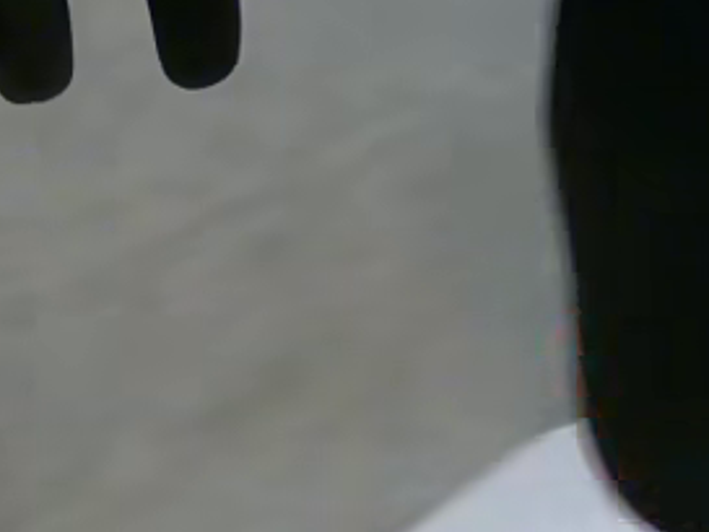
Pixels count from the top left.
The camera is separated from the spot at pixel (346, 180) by 902 mm.
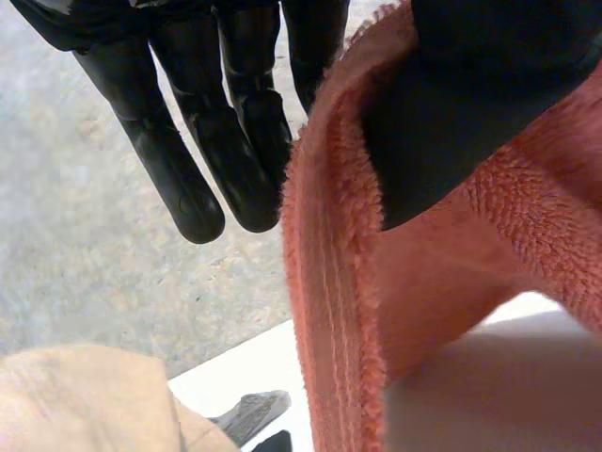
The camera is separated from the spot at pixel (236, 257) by 617 mm.
